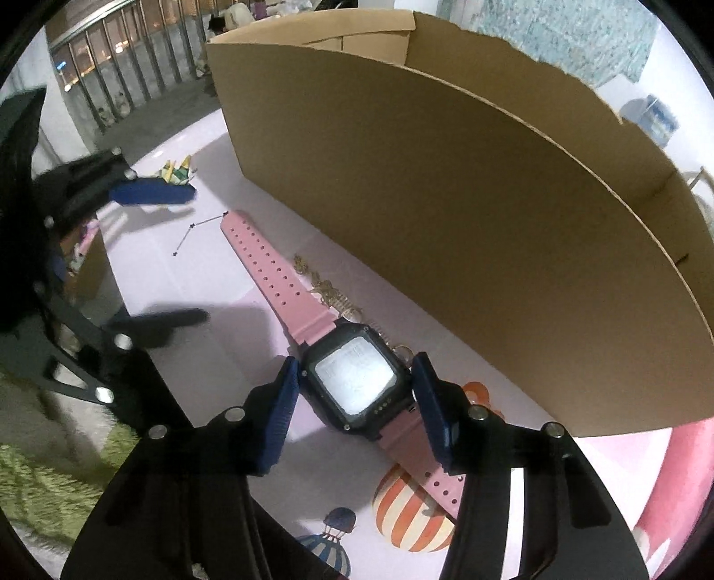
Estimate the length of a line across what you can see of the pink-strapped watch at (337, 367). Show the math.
True span ≈ 4.1 cm
Opposite edges: (308, 393), (377, 333)
Span in the image = √((377 − 308)² + (393 − 333)²) = 91 px
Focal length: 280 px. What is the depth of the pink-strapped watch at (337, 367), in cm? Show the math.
Distance = focal length × true span ÷ span in the image = 280 × 4.1 ÷ 91 = 12.6 cm
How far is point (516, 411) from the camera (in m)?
0.12
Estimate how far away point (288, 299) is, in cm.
14.1
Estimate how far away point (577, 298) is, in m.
0.06
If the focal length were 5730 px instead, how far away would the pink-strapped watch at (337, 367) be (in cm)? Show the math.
Distance = focal length × true span ÷ span in the image = 5730 × 4.1 ÷ 91 = 258.2 cm
